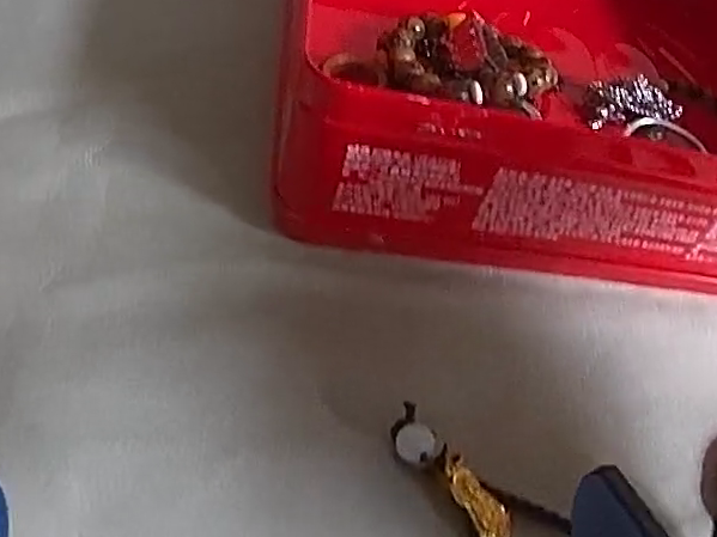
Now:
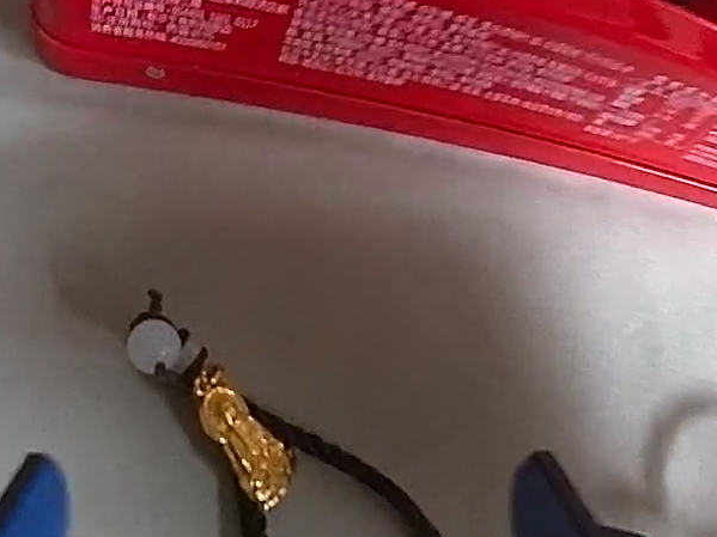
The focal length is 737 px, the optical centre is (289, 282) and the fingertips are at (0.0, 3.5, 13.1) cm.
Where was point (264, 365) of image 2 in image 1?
[485, 452]
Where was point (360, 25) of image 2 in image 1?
[533, 199]
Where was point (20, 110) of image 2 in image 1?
[275, 271]
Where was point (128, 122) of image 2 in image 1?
[364, 279]
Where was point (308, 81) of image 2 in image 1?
[492, 241]
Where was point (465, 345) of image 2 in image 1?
[619, 427]
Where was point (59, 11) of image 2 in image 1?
[307, 194]
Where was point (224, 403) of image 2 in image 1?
[466, 480]
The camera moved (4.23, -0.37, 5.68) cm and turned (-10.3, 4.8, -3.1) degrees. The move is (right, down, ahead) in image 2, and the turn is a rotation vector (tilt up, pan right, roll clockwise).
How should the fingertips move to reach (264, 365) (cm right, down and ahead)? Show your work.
Same point in image 1: (485, 452)
Lens distortion: small
With the camera's turn undone = (485, 452) rotated by (10.3, -4.8, 3.1) degrees = (410, 323)
Parallax in x = 410 - 264 = 146 px
Pixels from centre = 410 - 289 = 121 px
Depth = (focal length * move right - pixels from centre * move ahead) / parallax = (737 * 4.23 - 121 * 5.68) / 146 = (3117.51 - 687.28) / 146 = 2430.23 / 146 = 16.6 cm
Right of the camera = (x - centre x) * depth / focal length = (264 - 289) * 16.6 / 737 = -0.6 cm
Down from the camera = (y - centre y) * depth / focal length = (365 - 282) * 16.6 / 737 = 1.9 cm
Offset = (right, down, depth) - fingertips = (-0.6, 1.9, 16.6) - (0.0, 3.5, 13.1) = (-0.6, -1.6, 3.5) cm
Between the fingers? no
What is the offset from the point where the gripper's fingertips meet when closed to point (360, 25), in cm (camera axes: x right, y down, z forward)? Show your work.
Same point in image 1: (533, 199)
Lens distortion: too large to triangulate
Estimated depth: about 15.1 cm
Right of the camera: about 1.5 cm
Down from the camera: about -5.5 cm
Offset = (right, down, depth) - fingertips = (1.5, -5.5, 15.1) - (0.0, 3.5, 13.1) = (1.5, -9.0, 2.0) cm
Between the fingers? no
